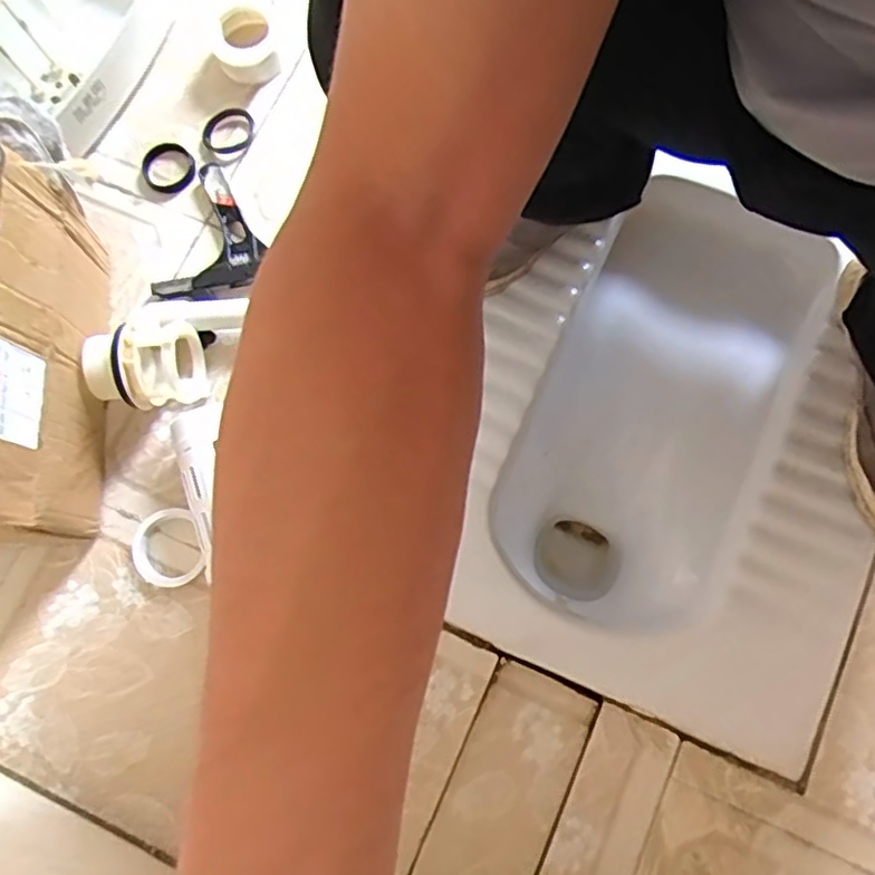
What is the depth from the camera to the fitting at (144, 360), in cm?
64.6
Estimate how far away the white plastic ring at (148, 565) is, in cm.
63.9
